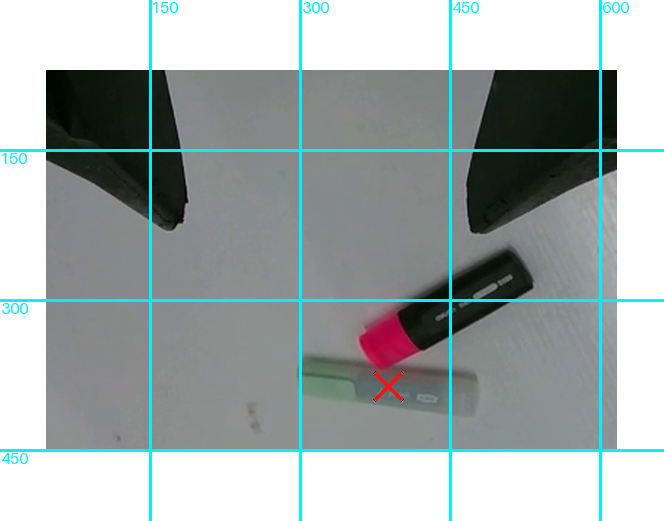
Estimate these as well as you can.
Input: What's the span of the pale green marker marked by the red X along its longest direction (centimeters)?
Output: 11.5
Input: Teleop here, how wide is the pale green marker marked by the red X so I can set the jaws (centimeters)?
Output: 2.3
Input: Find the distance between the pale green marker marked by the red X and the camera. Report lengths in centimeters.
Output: 34.9
